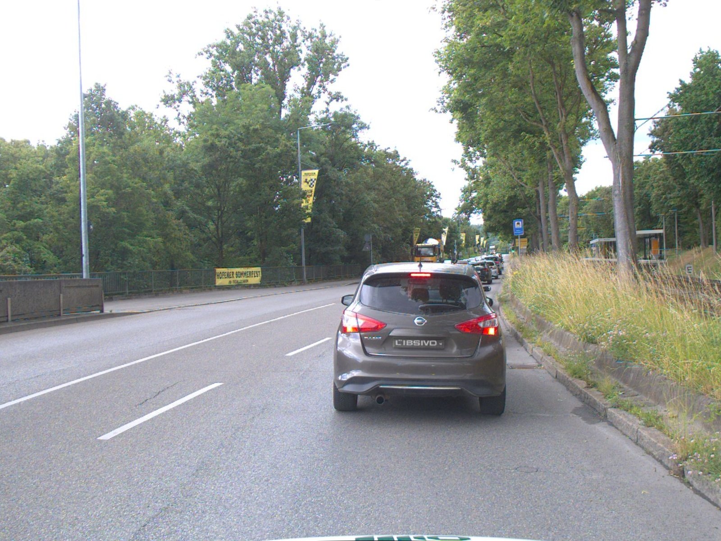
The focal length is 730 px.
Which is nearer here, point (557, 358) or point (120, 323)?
point (557, 358)

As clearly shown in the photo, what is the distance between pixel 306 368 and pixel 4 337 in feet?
25.9

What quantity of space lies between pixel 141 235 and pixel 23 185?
265 inches

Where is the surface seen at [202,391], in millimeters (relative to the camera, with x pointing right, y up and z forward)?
(-1872, -1362, 8658)

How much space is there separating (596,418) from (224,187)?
40.7m

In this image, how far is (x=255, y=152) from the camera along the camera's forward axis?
152 feet

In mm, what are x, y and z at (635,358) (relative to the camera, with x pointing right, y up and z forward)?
(3068, -939, 8082)

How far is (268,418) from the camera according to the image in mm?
7235

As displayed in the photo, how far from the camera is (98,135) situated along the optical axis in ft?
129

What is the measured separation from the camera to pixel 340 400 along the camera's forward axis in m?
7.42

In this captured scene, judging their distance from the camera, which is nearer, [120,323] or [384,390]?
[384,390]

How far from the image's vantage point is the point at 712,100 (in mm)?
45210

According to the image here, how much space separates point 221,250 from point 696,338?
137ft

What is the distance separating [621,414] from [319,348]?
7.03m

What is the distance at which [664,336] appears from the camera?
739 cm

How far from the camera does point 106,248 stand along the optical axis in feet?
109

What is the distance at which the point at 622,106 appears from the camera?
46.7ft

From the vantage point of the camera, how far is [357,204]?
6148 centimetres

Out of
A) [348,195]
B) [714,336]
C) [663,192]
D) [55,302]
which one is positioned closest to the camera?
[714,336]

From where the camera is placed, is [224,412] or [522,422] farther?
[224,412]

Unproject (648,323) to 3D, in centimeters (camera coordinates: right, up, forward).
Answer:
(336, -60, 843)

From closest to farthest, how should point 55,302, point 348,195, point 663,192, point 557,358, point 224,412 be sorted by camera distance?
point 224,412, point 557,358, point 55,302, point 348,195, point 663,192

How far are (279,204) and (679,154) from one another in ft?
87.0
